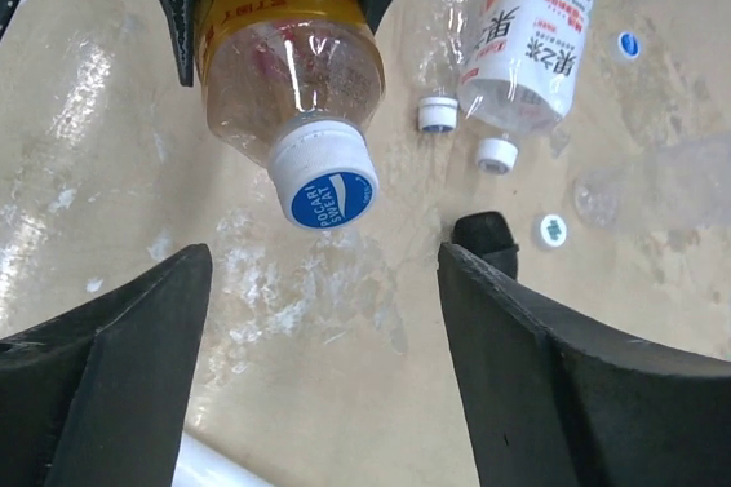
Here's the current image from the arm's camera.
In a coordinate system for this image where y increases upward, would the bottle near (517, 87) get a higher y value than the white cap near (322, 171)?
Yes.
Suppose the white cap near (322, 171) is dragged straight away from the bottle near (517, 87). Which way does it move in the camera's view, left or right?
Left.
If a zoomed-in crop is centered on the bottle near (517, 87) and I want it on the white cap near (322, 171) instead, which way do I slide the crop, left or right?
Left.
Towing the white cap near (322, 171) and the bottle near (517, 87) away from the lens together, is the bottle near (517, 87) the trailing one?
No.
